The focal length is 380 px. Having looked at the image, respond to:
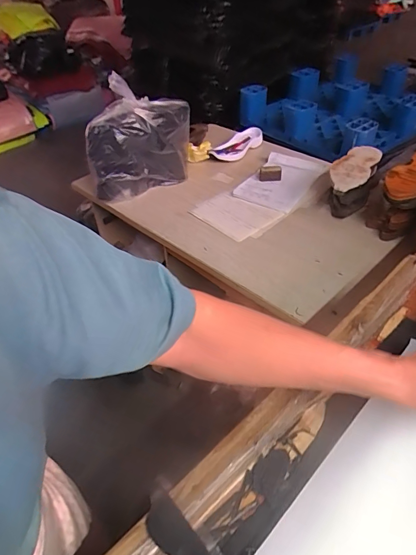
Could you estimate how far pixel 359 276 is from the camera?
35.30 inches

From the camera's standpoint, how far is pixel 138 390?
1.462 meters

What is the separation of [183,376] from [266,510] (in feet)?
3.573

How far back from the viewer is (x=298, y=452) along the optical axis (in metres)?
0.429

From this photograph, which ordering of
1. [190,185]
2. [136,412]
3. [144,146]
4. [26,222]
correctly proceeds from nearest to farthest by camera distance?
[26,222]
[144,146]
[190,185]
[136,412]

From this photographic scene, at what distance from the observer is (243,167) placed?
136.0cm

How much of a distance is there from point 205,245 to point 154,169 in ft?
1.026

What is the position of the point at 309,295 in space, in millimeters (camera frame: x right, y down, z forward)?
(228, 40, 861)

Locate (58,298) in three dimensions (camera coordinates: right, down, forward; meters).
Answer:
(-0.103, 0.014, 0.266)

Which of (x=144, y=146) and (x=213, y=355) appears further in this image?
(x=144, y=146)

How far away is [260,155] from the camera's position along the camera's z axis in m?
1.402

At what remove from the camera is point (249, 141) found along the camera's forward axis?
139.2 centimetres

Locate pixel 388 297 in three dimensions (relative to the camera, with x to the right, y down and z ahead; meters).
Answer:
(0.265, 0.029, 0.562)

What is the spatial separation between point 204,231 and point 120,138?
0.338 meters

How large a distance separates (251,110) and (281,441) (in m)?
1.537

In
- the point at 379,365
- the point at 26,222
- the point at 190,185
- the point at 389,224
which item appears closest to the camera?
the point at 26,222

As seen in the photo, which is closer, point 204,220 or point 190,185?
point 204,220

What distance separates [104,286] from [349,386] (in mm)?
247

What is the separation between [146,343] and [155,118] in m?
0.867

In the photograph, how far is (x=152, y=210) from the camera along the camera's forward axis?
1.146 metres

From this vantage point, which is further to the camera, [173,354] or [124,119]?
[124,119]

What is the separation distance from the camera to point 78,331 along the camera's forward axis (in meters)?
0.287

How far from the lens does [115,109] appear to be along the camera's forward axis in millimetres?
1048
